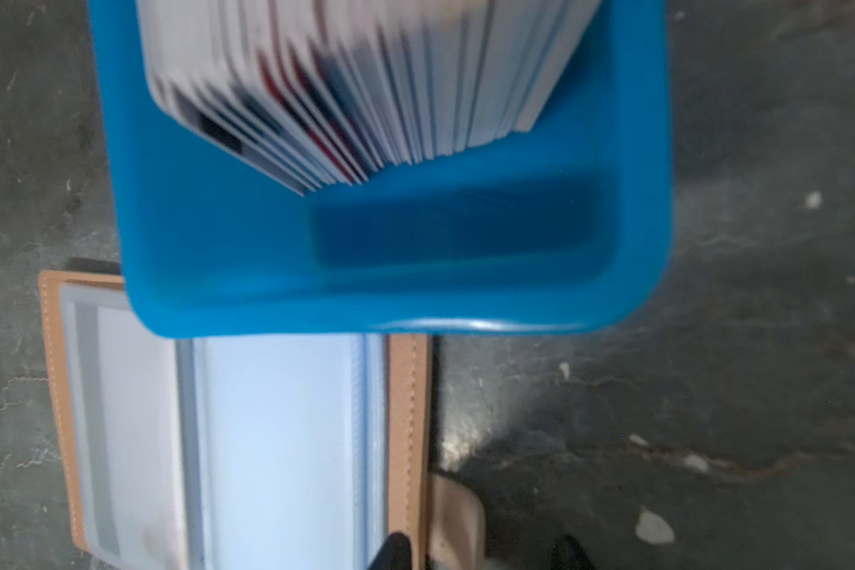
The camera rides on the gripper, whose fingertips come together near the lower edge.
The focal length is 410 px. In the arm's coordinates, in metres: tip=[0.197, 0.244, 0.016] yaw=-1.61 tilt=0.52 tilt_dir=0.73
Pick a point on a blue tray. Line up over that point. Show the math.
Blue tray: at (517, 235)
Going straight down, the gripper lands at: (501, 533)
Error right in the picture ≈ 0.004 m
Error up in the picture ≈ 0.068 m
Picture right, in the arm's axes = (cos(yaw), sin(yaw)) = (cos(-1.61), sin(-1.61)) = (-0.039, -0.999)
Picture up, in the arm's axes = (-sin(yaw), cos(yaw)) = (0.999, -0.039)
Move = error right · picture right + error up · picture up = 0.004 · (-0.039, -0.999) + 0.068 · (0.999, -0.039) = (0.068, -0.007) m
Goal = tip + move = (0.197, 0.244) + (0.068, -0.007) = (0.265, 0.237) m
Distance to move = √(0.068² + (-0.007)²) = 0.068 m
Lined up before the move (within 0.02 m)? 0.068 ≥ 0.02, so no
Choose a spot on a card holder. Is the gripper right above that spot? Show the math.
Card holder: at (250, 521)
Going straight down, the gripper lands at: (501, 533)
Error right in the picture ≈ -0.078 m
Error up in the picture ≈ -0.009 m, ignoring height (the point only appears above the landing spot because of the viewpoint)
Picture right, in the arm's axes = (cos(yaw), sin(yaw)) = (cos(-1.61), sin(-1.61)) = (-0.039, -0.999)
Picture up, in the arm's axes = (-sin(yaw), cos(yaw)) = (0.999, -0.039)
Move = error right · picture right + error up · picture up = -0.078 · (-0.039, -0.999) + (-0.009) · (0.999, -0.039) = (-0.006, 0.078) m
Goal = tip + move = (0.197, 0.244) + (-0.006, 0.078) = (0.191, 0.322) m
Distance to move = √((-0.006)² + 0.078²) = 0.078 m
Lined up (within 0.02 m)? 0.078 ≥ 0.02, so no
